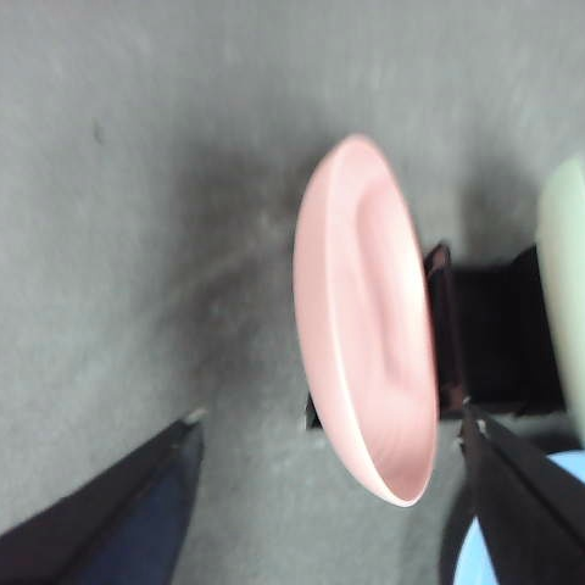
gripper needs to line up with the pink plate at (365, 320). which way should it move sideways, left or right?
right
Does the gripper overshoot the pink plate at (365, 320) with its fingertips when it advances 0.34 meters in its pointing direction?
yes
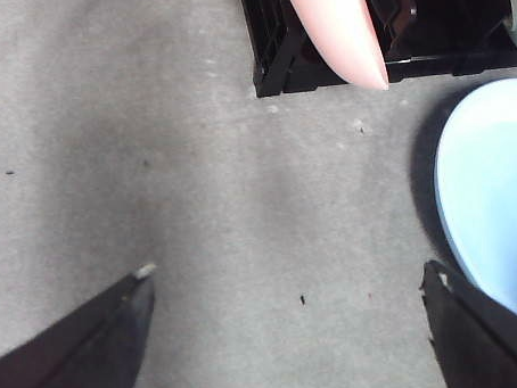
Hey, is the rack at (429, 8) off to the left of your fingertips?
no
